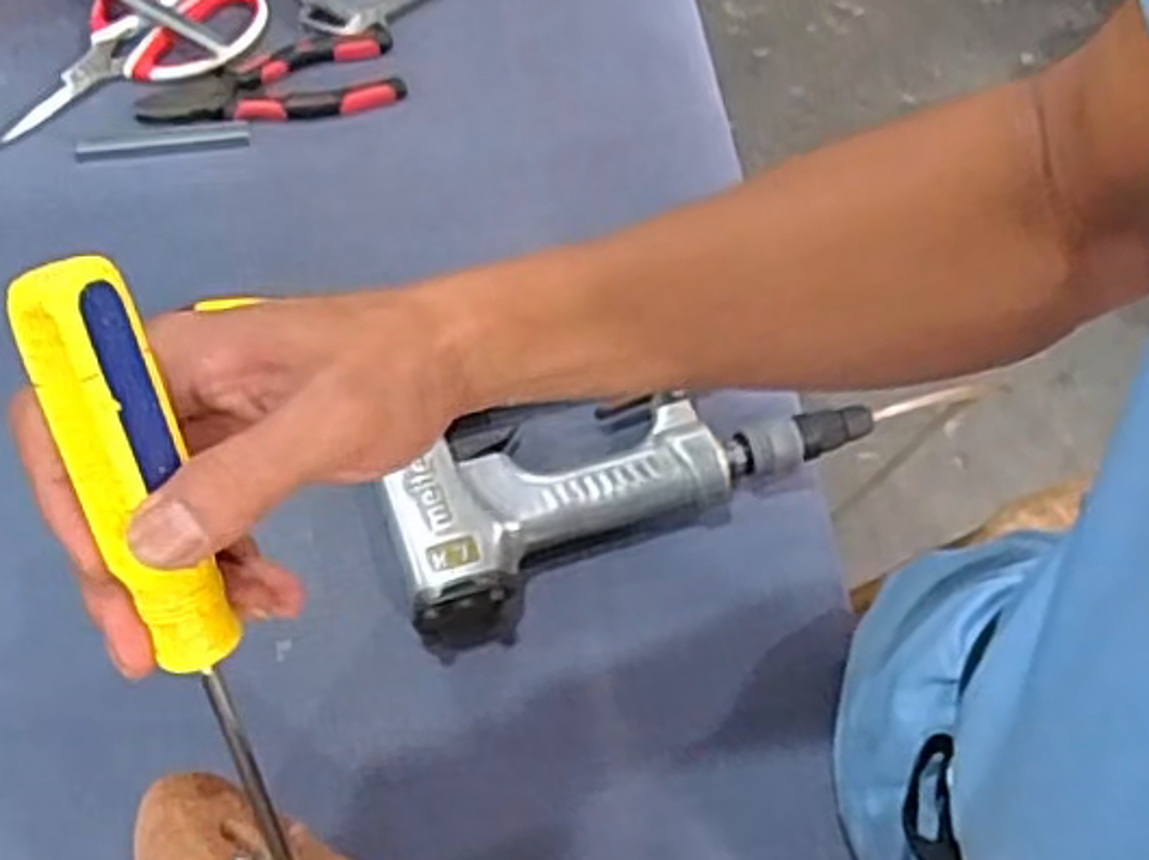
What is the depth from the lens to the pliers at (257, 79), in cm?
72.5
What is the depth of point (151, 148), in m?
0.710
